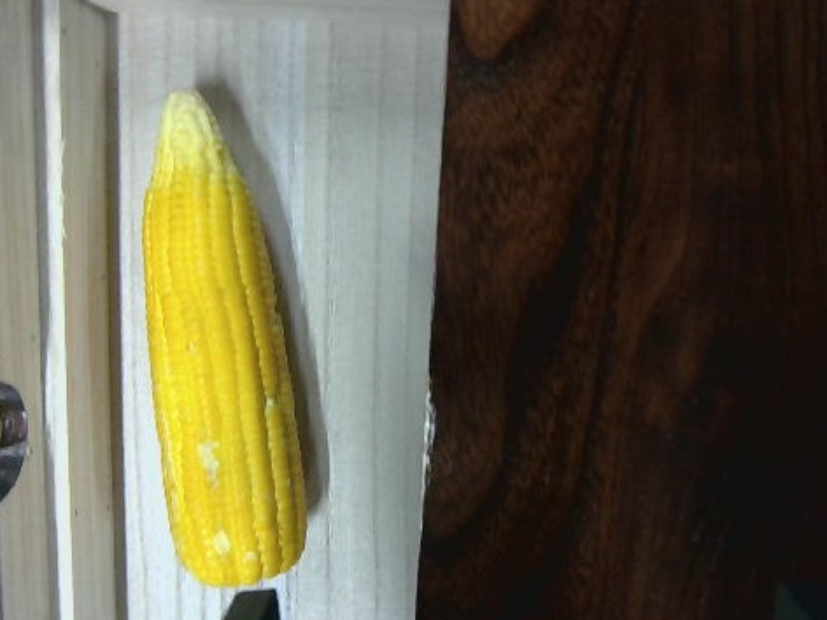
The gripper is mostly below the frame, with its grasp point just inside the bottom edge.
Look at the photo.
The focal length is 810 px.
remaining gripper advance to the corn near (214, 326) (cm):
13.1
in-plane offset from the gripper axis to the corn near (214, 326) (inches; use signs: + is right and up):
(-3.9, 1.5)
